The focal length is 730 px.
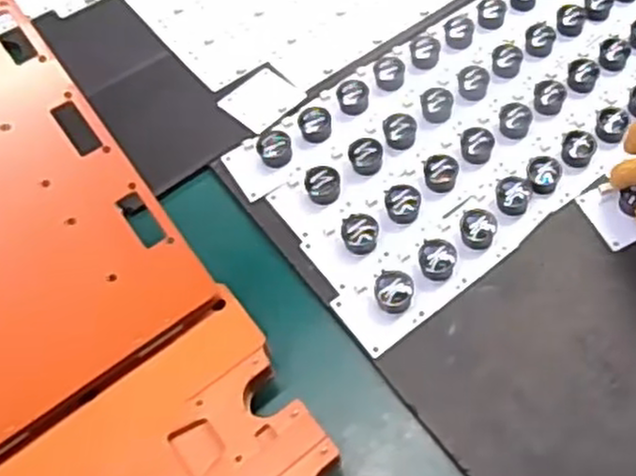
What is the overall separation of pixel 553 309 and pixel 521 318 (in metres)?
0.021

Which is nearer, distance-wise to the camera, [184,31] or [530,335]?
[530,335]

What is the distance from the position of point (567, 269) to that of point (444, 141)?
12.1 centimetres

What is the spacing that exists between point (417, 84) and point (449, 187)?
0.094 metres

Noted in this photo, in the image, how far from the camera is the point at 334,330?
1.430 ft

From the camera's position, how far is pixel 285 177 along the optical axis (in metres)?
0.491

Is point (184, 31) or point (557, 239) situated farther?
point (184, 31)

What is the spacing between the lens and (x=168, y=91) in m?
0.539

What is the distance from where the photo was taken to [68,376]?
392mm

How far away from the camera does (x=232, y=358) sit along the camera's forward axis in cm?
40.1

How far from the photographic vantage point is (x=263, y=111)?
522mm

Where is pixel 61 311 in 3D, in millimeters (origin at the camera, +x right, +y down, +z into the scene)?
(-127, 36, 395)

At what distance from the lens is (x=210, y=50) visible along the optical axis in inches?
22.10

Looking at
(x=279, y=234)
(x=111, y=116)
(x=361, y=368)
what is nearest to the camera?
(x=361, y=368)

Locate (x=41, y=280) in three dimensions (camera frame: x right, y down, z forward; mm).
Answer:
(-137, 20, 395)

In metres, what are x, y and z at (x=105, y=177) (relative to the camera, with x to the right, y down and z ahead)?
(-0.111, -0.033, 0.405)

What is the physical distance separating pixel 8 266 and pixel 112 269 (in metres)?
0.048

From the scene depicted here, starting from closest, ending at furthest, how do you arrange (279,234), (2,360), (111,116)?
1. (2,360)
2. (279,234)
3. (111,116)

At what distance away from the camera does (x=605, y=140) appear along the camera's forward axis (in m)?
0.469

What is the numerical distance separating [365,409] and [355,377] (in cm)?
1.8

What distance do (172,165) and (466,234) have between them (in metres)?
0.200

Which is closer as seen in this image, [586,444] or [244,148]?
[586,444]

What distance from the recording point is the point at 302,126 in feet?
1.634
